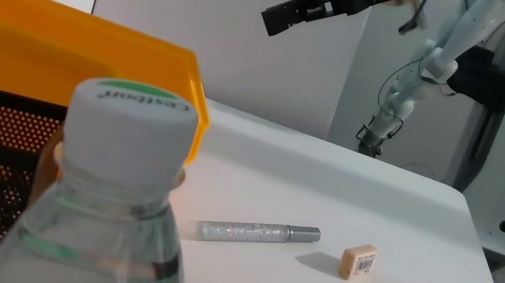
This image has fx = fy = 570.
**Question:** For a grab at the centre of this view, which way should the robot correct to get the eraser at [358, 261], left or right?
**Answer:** right

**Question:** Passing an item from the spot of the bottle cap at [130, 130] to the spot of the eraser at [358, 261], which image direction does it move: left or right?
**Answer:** right

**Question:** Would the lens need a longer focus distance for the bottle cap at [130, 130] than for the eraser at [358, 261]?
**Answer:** no

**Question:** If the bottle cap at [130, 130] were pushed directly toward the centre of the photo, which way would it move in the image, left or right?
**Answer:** right

